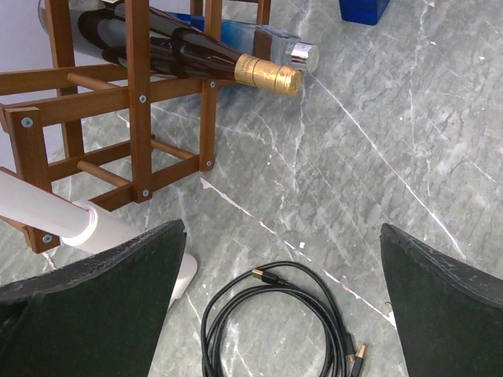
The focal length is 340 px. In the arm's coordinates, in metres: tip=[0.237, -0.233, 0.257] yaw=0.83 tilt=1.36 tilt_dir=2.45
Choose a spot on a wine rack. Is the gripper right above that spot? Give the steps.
Wine rack: at (24, 117)
Going straight down, the gripper lands at: (344, 306)
Error right in the picture ≈ -0.203 m
Error up in the picture ≈ 0.107 m
Picture right, in the arm's axes = (cos(yaw), sin(yaw)) = (cos(0.83), sin(0.83)) = (0.675, 0.738)
Picture up, in the arm's axes = (-sin(yaw), cos(yaw)) = (-0.738, 0.675)
Move = error right * picture right + error up * picture up = -0.203 * (0.675, 0.738) + 0.107 * (-0.738, 0.675) = (-0.216, -0.078) m
New position = tip + move = (0.237, -0.233) + (-0.216, -0.078) = (0.021, -0.311) m
Distance to move = sqrt((-0.216)^2 + (-0.078)^2) = 0.230 m
Lined up (within 0.02 m)? 0.230 >= 0.02, so no
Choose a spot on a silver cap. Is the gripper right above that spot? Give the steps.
Silver cap: at (304, 51)
Going straight down, the gripper lands at: (344, 306)
Error right in the picture ≈ -0.022 m
Error up in the picture ≈ 0.278 m
Picture right, in the arm's axes = (cos(yaw), sin(yaw)) = (cos(0.83), sin(0.83)) = (0.675, 0.738)
Picture up, in the arm's axes = (-sin(yaw), cos(yaw)) = (-0.738, 0.675)
Move = error right * picture right + error up * picture up = -0.022 * (0.675, 0.738) + 0.278 * (-0.738, 0.675) = (-0.220, 0.171) m
New position = tip + move = (0.237, -0.233) + (-0.220, 0.171) = (0.017, -0.062) m
Distance to move = sqrt((-0.220)^2 + 0.171^2) = 0.279 m
Lined up (within 0.02 m)? 0.279 >= 0.02, so no
